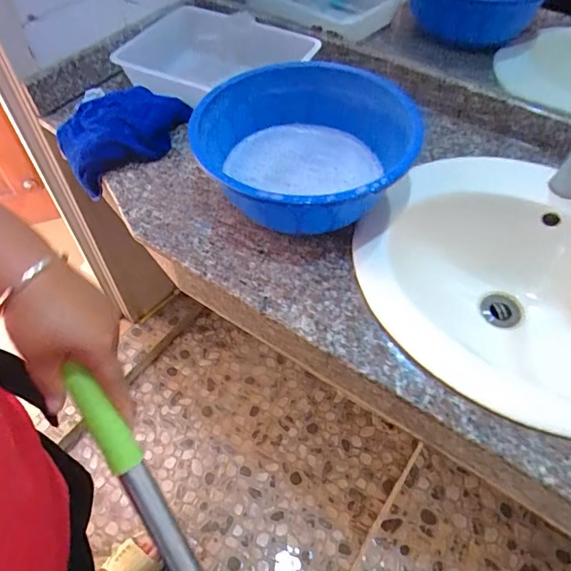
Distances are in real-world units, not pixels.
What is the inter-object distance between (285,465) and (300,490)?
0.068 meters

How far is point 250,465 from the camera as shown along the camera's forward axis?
1.154 metres

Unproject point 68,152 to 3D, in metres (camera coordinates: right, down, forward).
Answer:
(-0.345, -0.212, 0.741)

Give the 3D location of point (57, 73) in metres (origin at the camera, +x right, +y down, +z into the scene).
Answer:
(-0.380, -0.354, 0.776)

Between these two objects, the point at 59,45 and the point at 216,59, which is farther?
the point at 216,59

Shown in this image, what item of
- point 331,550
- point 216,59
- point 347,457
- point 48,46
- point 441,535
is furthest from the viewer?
point 347,457

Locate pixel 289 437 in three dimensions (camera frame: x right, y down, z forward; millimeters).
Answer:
(11, 391, 1193)

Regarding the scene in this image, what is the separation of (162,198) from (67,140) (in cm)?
20.3

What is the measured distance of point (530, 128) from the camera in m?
0.753

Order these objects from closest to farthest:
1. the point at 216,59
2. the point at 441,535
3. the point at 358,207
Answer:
the point at 358,207 < the point at 216,59 < the point at 441,535

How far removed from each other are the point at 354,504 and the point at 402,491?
0.548 ft

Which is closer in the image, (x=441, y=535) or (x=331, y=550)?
(x=441, y=535)

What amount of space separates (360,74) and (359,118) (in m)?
0.062

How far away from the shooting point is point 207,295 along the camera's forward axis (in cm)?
68.1

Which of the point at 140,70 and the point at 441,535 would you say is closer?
the point at 140,70

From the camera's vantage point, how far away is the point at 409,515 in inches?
37.56

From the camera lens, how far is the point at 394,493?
3.262 ft

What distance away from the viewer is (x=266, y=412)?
1.219 meters

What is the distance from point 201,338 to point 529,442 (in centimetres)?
97.8

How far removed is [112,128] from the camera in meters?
0.721

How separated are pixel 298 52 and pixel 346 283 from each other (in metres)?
0.509

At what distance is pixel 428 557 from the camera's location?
0.914 metres

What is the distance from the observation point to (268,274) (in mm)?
615
